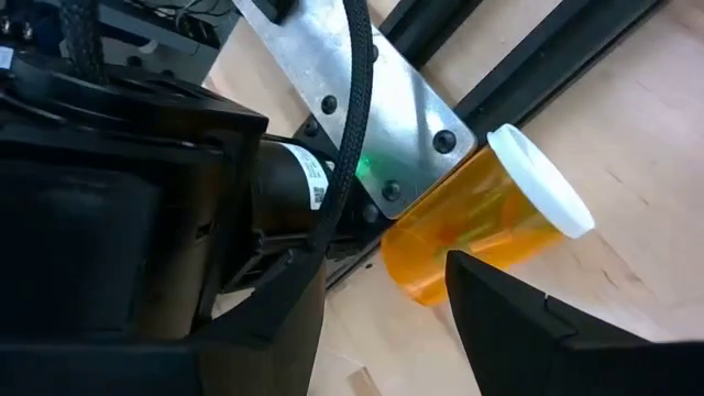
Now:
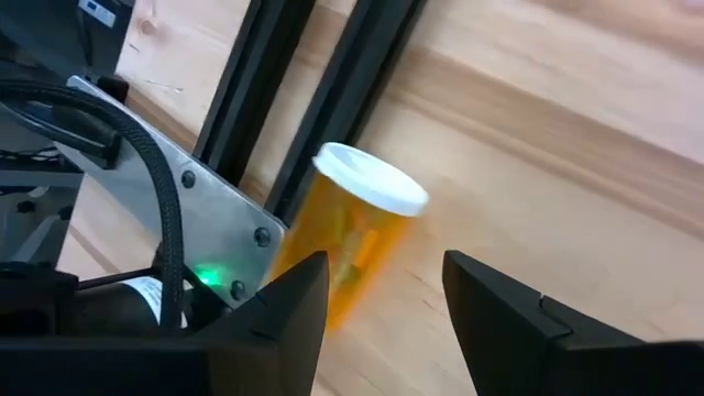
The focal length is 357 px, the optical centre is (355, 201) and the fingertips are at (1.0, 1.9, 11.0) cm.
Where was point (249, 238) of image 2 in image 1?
[427, 137]
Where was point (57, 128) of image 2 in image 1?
out of view
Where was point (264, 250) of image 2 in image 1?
[442, 156]
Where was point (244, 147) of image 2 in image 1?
[441, 33]
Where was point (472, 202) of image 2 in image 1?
out of view
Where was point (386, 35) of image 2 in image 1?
out of view
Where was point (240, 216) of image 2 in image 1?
[423, 110]
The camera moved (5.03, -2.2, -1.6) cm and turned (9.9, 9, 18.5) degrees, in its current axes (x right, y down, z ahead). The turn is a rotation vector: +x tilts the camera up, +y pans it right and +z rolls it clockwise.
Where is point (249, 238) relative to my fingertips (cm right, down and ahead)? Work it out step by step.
Same point in image 1: (427, 137)
Lens distortion: small
Without the rotation = (427, 137) rotated by (-9.9, -9, -18.5) degrees = (357, 189)
Disparity in x = 357 - 249 = 108 px
Pixels from centre = 357 - 355 = 2 px
Depth = (focal length × move right - pixels from centre × move ahead) / disparity = (357 × 5.03 - 2 × (-1.6)) / 108 = (1795.71 - (-3.2)) / 108 = 1798.91 / 108 = 16.7 cm
Right of the camera = (x - centre x) × depth / focal length = (249 - 355) × 16.7 / 357 = -5.0 cm
Down from the camera = (y - centre y) × depth / focal length = (238 - 201) × 16.7 / 357 = 1.7 cm
Offset = (right, down, depth) - fingertips = (-5.0, 1.7, 16.7) - (1.0, 1.9, 11.0) = (-6.0, -0.2, 5.7) cm
Between the fingers? no
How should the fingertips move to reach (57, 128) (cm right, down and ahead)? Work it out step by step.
Same point in image 1: out of view, so can't triangulate
Depth by eye ≈ 20.2 cm
Right of the camera ≈ -17.1 cm
Down from the camera ≈ -4.2 cm
Offset = (right, down, depth) - fingertips = (-17.1, -4.2, 20.2) - (1.0, 1.9, 11.0) = (-18.1, -6.1, 9.2) cm
Between the fingers? no
